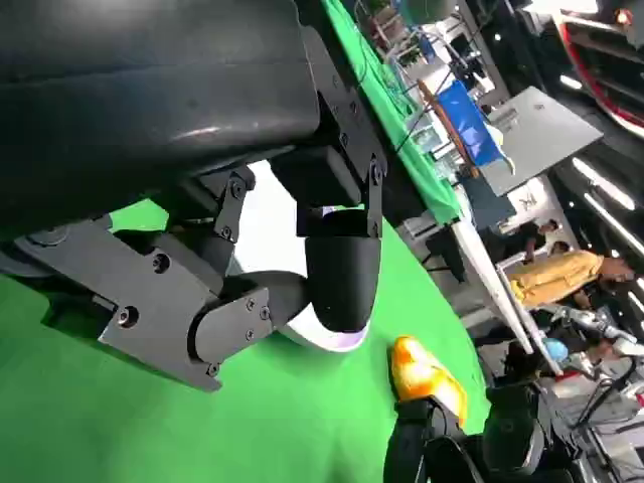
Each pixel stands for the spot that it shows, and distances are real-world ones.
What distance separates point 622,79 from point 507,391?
6355 millimetres

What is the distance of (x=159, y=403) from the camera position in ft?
0.570

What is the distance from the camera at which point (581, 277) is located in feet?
7.700

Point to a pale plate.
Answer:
(333, 337)

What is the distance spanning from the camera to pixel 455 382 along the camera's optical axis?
40.0cm

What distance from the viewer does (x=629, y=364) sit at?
2.114 metres

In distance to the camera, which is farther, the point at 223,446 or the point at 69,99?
the point at 223,446

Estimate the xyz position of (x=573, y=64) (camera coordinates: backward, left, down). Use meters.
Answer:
(-5.363, -3.361, -2.451)

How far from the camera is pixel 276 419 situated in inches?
9.05

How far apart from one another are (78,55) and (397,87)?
133.5cm

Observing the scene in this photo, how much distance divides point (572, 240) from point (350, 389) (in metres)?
6.067

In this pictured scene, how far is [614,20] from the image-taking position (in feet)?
15.339

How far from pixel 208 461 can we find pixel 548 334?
305.9 cm

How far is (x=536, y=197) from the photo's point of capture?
18.194ft

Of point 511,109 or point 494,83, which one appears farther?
point 494,83

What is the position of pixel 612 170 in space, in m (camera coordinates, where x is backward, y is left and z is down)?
(-5.283, -3.838, -0.982)

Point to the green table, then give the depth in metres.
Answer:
(121, 404), 0.160 metres

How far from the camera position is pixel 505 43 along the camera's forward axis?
5.770 meters

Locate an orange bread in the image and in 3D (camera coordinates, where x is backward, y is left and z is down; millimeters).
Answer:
(424, 372), at (-385, -94, 127)

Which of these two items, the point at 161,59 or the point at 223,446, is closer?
the point at 161,59
